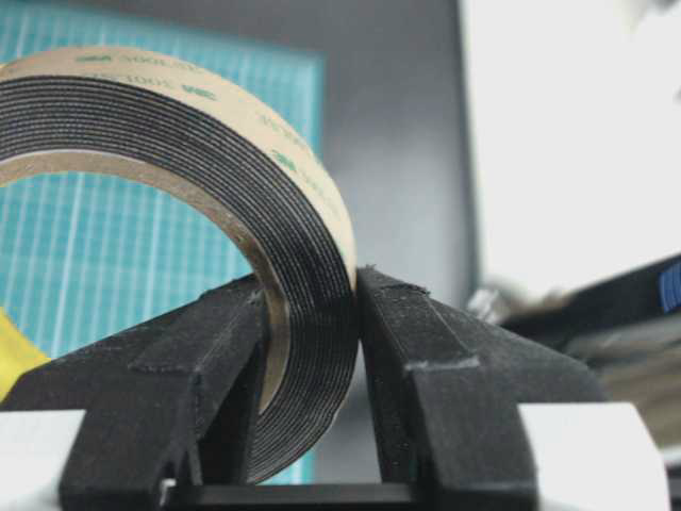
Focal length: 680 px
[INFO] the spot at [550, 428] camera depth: 0.078 m
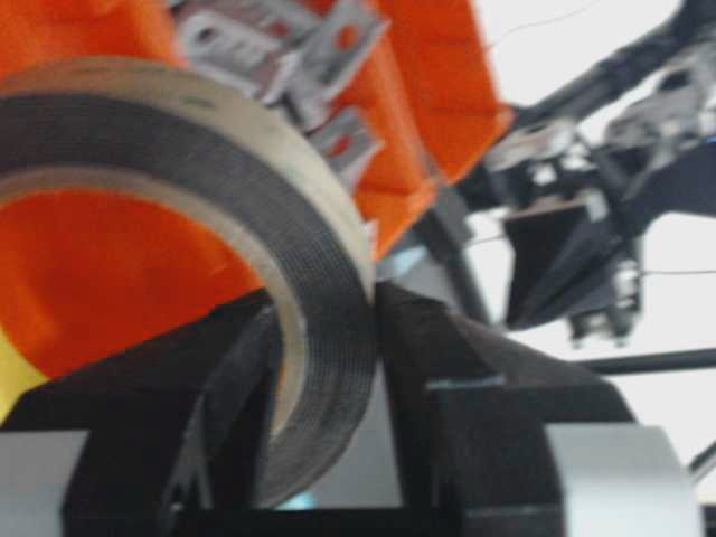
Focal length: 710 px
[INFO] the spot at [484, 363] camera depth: 0.102 m
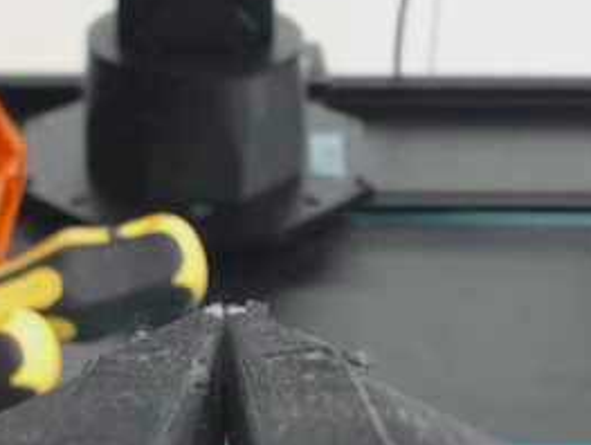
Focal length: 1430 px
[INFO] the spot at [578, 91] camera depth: 0.942 m
